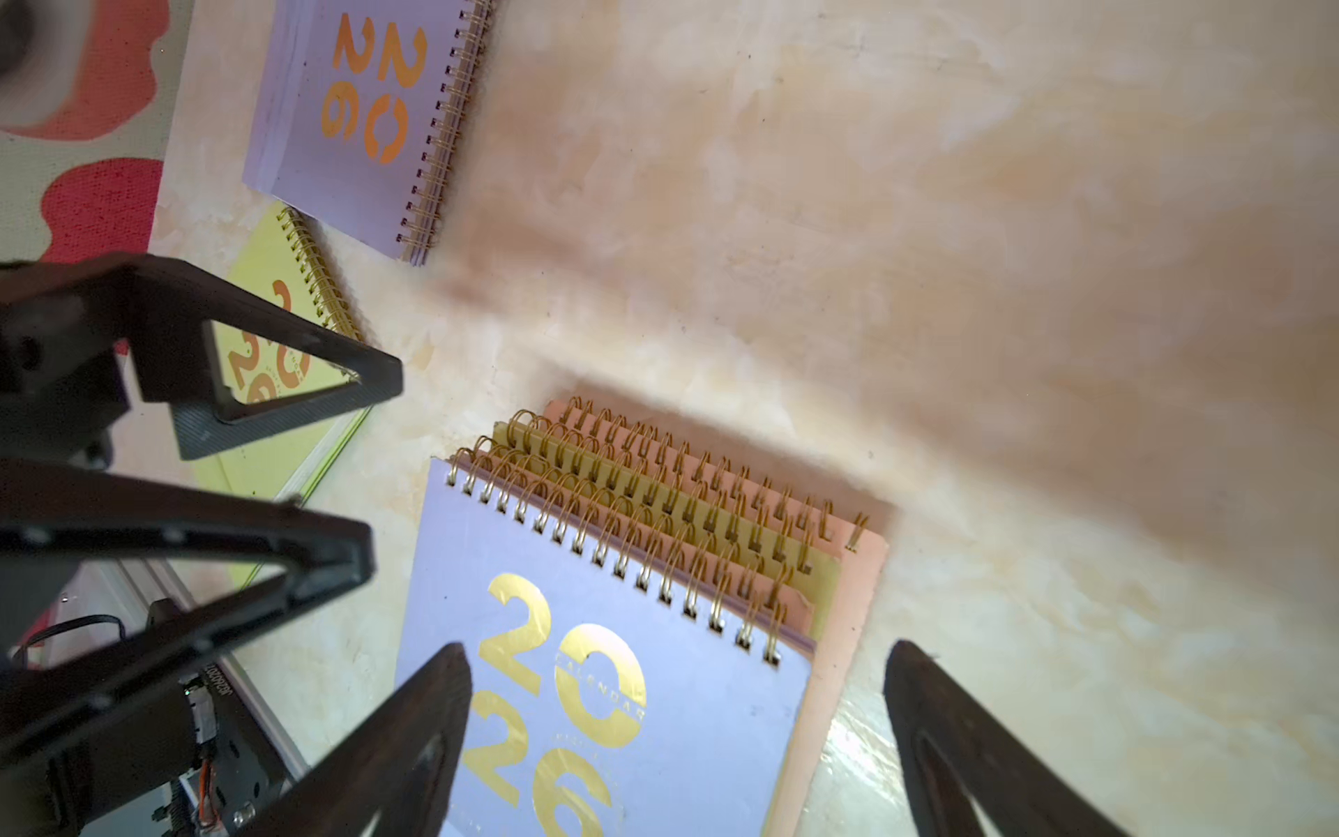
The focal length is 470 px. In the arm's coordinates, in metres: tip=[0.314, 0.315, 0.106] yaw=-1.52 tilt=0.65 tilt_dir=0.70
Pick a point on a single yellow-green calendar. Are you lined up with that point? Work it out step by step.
Single yellow-green calendar: pixel (261, 276)
Going straight down, the gripper lands at: (744, 594)
Error right in the image: about -0.339 m
Error up in the image: about 0.138 m
Image right, in the arm's axes = (cos(yaw), sin(yaw)) = (cos(-1.52), sin(-1.52)) = (0.051, -0.999)
Image up, in the arm's axes = (-sin(yaw), cos(yaw)) = (0.999, 0.051)
Move = error right * image right + error up * image up = -0.339 * (0.051, -0.999) + 0.138 * (0.999, 0.051) = (0.121, 0.346) m
Target = tip + move = (0.314, 0.315) + (0.121, 0.346) = (0.435, 0.661) m
Length of the move = sqrt(0.121^2 + 0.346^2) = 0.367 m
Lined up (within 0.02 m)? 0.367 >= 0.02, so no
